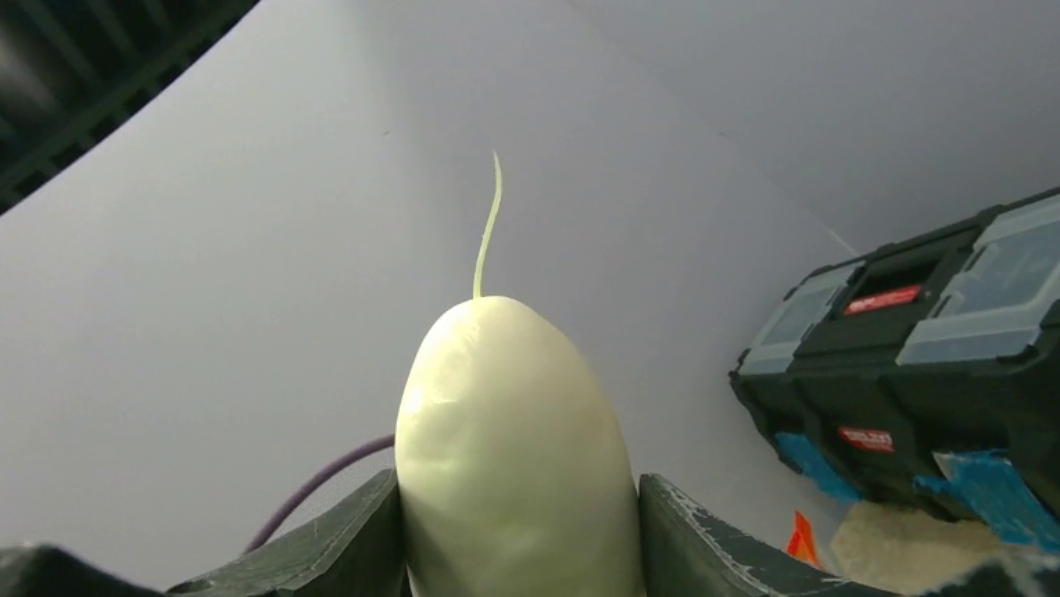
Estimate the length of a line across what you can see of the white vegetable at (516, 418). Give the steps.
Real size: about 4.7 cm
Endpoints: (396, 434), (611, 407)
Apparent size = sqrt((611 - 396)^2 + (434 - 407)^2) = 217 px
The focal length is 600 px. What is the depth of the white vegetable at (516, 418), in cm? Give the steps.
Distance = focal length * real size / apparent size = 600 * 4.7 / 217 = 13.0 cm
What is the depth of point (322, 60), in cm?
71.3
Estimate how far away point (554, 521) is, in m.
0.12
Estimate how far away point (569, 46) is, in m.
0.76
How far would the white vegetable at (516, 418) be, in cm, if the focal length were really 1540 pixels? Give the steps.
Distance = focal length * real size / apparent size = 1540 * 4.7 / 217 = 33.4 cm
